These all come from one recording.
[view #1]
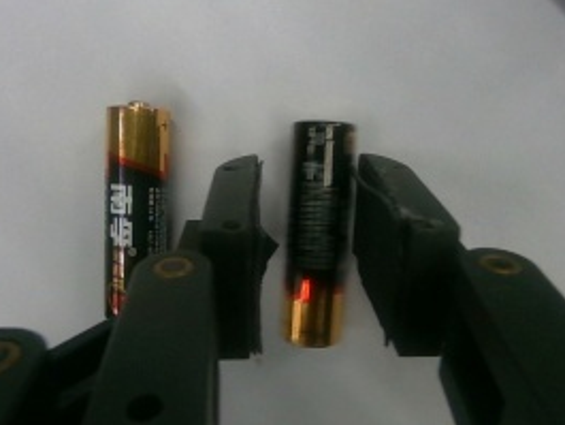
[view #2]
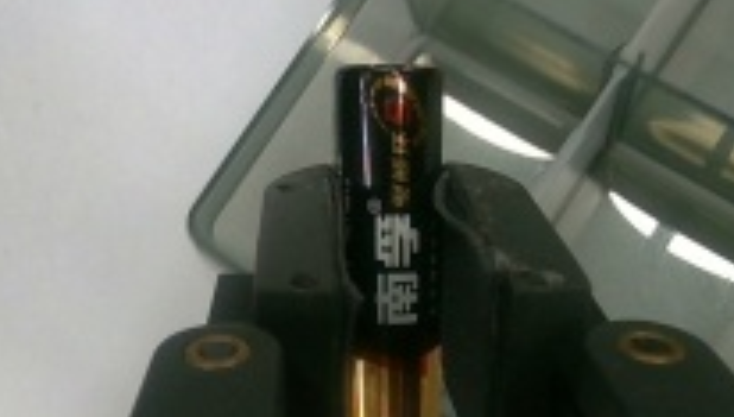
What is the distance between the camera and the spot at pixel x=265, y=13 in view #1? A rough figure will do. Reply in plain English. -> 11 cm or so.
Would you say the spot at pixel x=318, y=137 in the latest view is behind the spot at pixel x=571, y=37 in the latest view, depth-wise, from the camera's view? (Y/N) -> Y
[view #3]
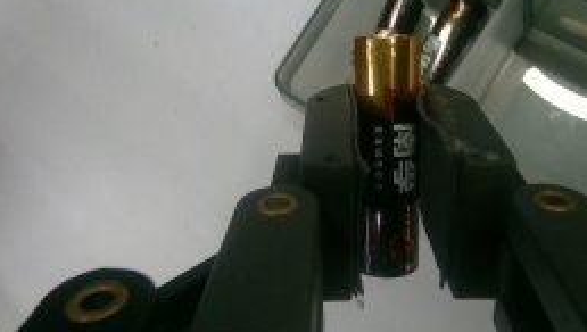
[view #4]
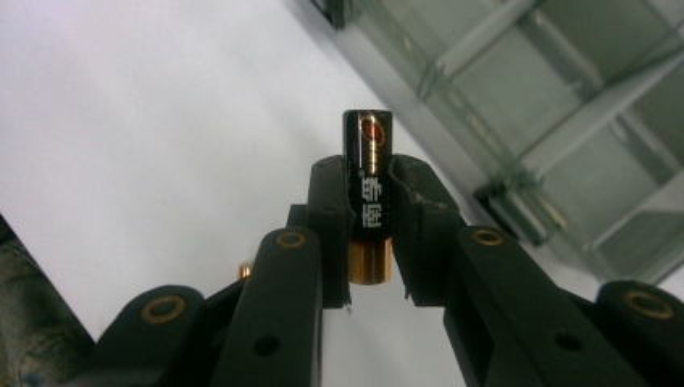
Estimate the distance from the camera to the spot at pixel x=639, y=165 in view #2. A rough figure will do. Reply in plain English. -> It's about 16 cm away.
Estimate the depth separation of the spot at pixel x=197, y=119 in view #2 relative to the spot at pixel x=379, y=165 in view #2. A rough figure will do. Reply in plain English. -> Around 9 cm, I think.
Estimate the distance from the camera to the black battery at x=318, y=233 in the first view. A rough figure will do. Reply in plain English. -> About 10 cm from the camera.
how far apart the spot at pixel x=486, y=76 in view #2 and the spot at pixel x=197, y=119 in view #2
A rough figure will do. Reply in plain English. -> Just about 7 cm.
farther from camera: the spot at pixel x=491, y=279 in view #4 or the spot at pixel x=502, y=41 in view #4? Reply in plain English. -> That's the spot at pixel x=502, y=41 in view #4.
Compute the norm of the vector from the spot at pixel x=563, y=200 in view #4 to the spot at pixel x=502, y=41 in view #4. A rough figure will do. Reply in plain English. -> About 7 cm.
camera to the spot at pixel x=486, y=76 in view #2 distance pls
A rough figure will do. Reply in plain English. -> About 17 cm.
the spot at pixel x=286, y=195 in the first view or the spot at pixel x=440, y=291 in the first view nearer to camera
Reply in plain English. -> The spot at pixel x=440, y=291 in the first view, I think.
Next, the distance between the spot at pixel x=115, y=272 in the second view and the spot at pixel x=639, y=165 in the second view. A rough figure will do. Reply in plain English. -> I get 12 cm.
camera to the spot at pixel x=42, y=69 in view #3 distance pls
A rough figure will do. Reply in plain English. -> I'd say 26 cm.
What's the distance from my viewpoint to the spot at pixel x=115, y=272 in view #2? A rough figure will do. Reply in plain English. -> Its depth is about 18 cm.
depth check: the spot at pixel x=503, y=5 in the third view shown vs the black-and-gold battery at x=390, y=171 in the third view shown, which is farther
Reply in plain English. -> The farther one is the spot at pixel x=503, y=5 in the third view shown.
